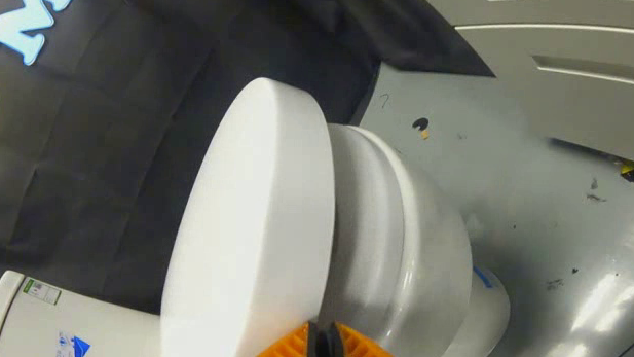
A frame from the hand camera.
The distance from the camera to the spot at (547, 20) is 22 centimeters.
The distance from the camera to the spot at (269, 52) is 100 centimeters.
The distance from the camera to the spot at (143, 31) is 84 centimeters.
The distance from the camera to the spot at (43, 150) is 79 centimeters.
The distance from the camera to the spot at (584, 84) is 27 centimeters.
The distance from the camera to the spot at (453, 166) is 72 centimeters.
